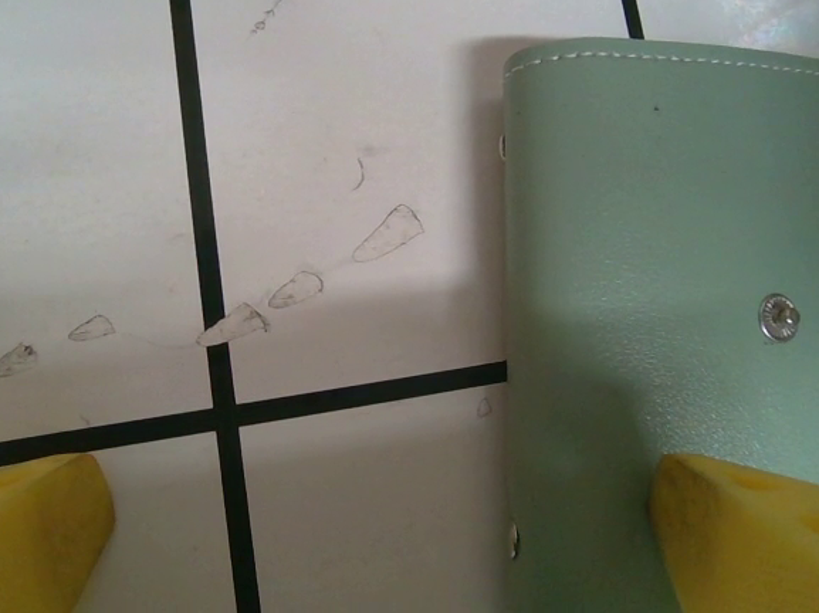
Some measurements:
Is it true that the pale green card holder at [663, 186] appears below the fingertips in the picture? no
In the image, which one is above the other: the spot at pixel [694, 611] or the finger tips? the finger tips
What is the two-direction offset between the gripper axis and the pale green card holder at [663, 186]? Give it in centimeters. 5.2 centimeters to the right; 4.2 centimeters up
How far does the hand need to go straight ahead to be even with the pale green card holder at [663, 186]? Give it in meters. 0.028 meters
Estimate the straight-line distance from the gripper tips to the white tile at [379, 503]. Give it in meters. 0.010 meters
